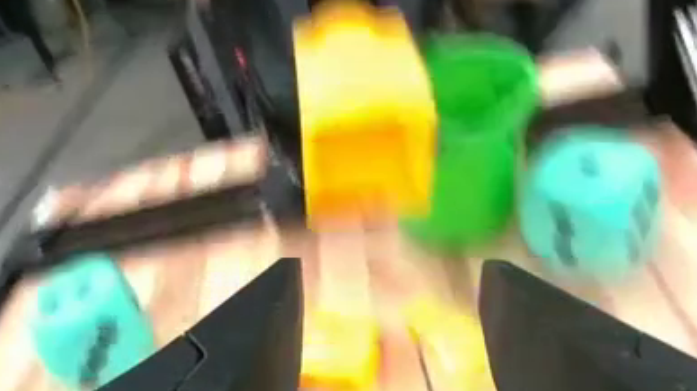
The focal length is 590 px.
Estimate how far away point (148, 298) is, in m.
0.58
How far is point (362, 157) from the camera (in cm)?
13.9
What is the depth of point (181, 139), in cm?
289.5
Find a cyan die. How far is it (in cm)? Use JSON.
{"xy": [589, 197], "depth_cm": 40.8}
